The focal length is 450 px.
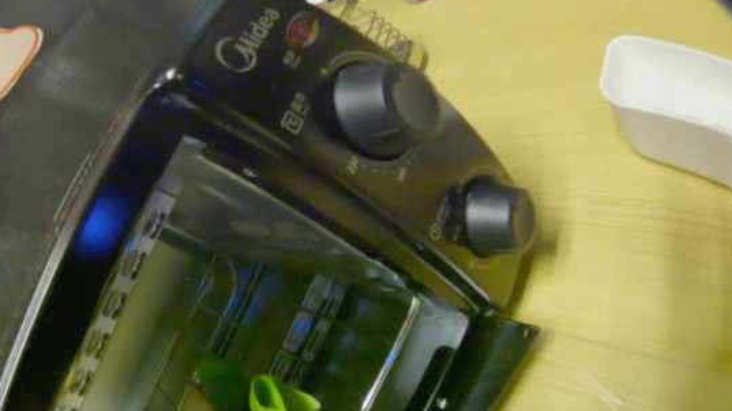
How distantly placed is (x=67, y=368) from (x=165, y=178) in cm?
5.5

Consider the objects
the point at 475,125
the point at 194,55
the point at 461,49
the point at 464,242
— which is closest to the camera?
the point at 194,55

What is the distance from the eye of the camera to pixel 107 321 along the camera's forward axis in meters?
0.084

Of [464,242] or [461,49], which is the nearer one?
[464,242]

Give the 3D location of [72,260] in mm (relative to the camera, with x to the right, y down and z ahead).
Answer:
(-61, 11, 79)

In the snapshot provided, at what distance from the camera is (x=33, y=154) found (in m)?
0.458

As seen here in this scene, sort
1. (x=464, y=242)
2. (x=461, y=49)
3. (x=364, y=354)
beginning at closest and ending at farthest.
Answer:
(x=464, y=242)
(x=364, y=354)
(x=461, y=49)

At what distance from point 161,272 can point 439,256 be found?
0.195 metres

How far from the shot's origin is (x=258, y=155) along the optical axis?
111 mm

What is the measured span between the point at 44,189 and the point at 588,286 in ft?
1.881

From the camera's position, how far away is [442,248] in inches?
6.10

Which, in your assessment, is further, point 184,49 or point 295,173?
point 295,173

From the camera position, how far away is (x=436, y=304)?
0.610 feet

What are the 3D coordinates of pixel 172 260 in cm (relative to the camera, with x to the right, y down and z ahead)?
(-12.5, 3.8, 26.9)

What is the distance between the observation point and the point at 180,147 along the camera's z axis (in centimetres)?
9.8

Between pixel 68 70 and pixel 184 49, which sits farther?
pixel 68 70

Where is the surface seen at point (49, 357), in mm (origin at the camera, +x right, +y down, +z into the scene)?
(-68, 35, 73)

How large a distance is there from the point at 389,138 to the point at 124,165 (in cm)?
7.0

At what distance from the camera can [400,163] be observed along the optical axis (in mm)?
140

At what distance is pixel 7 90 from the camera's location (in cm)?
43.9

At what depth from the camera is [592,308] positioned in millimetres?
186

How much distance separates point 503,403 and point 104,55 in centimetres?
64.8

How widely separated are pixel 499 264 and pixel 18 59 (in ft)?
2.046
